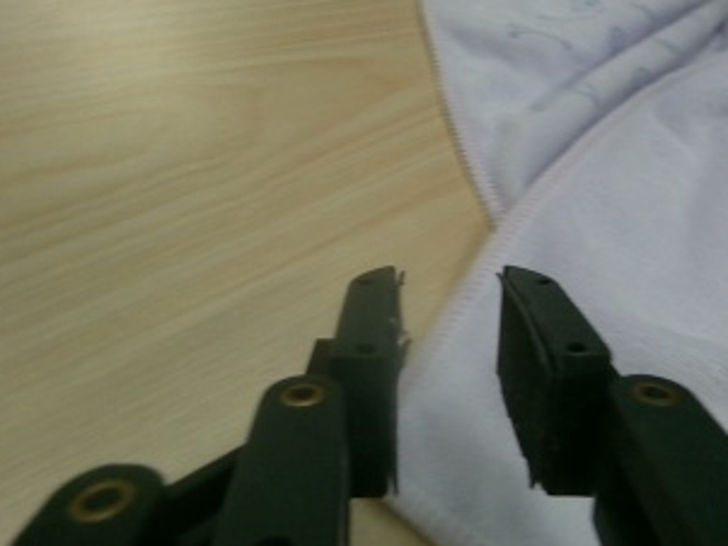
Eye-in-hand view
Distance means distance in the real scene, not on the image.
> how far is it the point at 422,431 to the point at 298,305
1.8 inches.
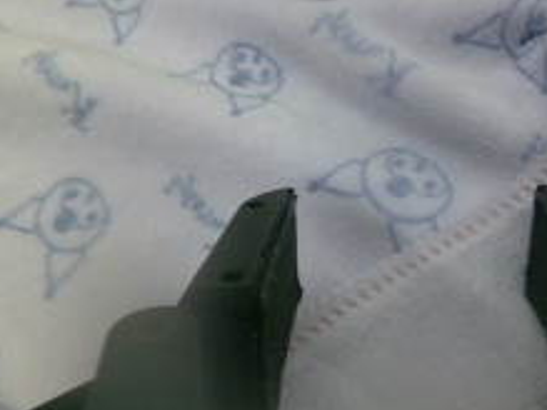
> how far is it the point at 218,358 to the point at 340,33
4.4 inches.
